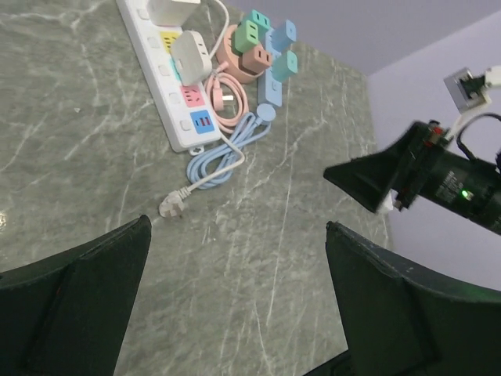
Question: Would the white adapter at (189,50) remain out of reach after the fingertips travel 20cm straight toward it?
Answer: Yes

Question: Right or left — which way should the gripper go to line up with the power strip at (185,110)?
Answer: Left

Question: To get to the white adapter, does the power strip need to travel up or down in the frame?
Answer: Up

